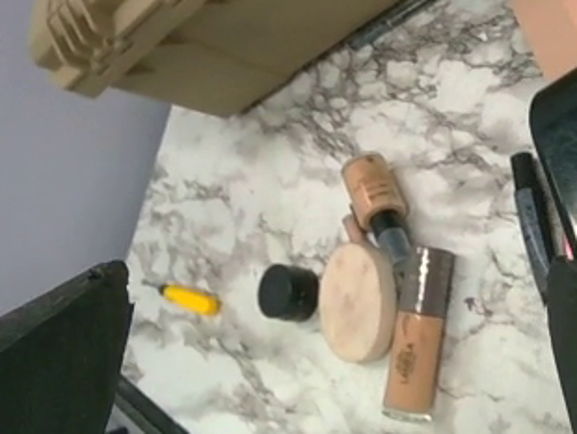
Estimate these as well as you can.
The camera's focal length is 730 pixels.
Query: I need to know which of the thin black pencil located at x=417, y=2 and the point at x=542, y=405 is farther from the camera.
Result: the thin black pencil located at x=417, y=2
Query: Of the point at x=21, y=416 and the point at x=520, y=38, is the latter farther from the camera? (Y/N)
Result: Y
Query: Distance between the point at x=542, y=405 and the thin black pencil located at x=417, y=2 please
Result: about 0.330 m
Query: Check whether the distance from the camera to the point at x=352, y=343 is below 0.72 m. (Y/N)
Result: Y
Query: Range to the point at x=550, y=170?
Result: about 0.244 m
